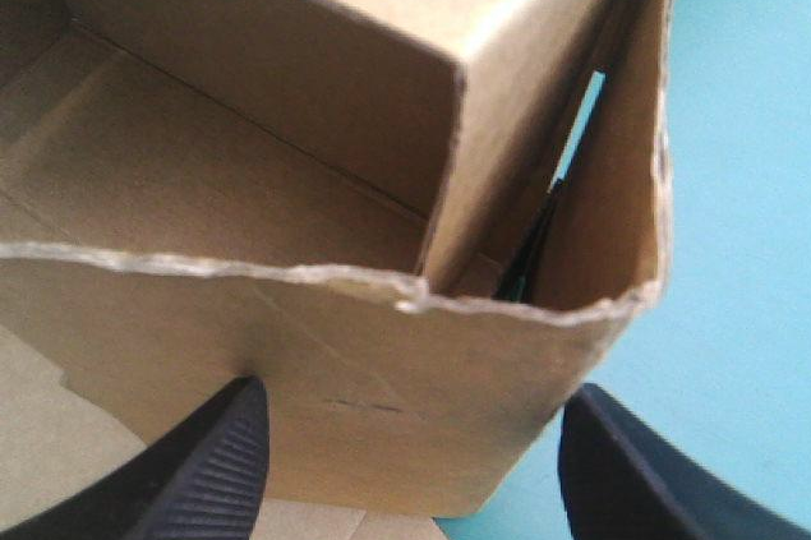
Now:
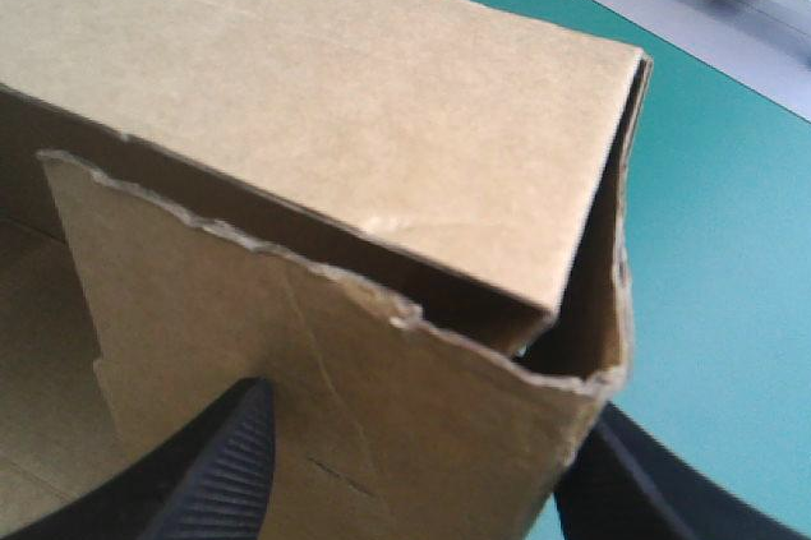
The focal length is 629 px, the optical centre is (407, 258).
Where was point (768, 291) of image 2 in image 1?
[786, 27]
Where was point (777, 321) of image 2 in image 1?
[795, 54]
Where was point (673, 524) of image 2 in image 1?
on the gripper
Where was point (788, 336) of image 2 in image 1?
[807, 67]
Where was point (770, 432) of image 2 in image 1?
[791, 156]
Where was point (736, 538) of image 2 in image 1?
on the gripper
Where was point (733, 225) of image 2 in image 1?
out of view
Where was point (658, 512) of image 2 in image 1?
on the gripper
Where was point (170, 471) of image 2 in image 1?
on the gripper
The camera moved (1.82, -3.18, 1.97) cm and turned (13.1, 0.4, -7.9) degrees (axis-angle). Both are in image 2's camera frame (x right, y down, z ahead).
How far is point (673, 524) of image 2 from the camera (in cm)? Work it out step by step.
Match in image 1: it moves with the camera, so can't triangulate
Depth ≈ 7.5 cm
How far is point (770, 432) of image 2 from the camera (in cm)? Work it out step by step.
Match in image 1: (791, 156)
Lens distortion: small
Corrected for the turn = (791, 156) rotated by (-13.1, -0.4, 7.9) degrees = (785, 354)
Disparity in y = 354 - 432 = -78 px
Pixels from centre = 354 - 258 = 96 px
Depth = (focal length · move down - pixels from centre · move ahead) / disparity = (629 · (-3.18) - 96 · 1.97) / (-78) = (-2000.22 - 189.12) / (-78) = -2189.34 / (-78) = 28.1 cm
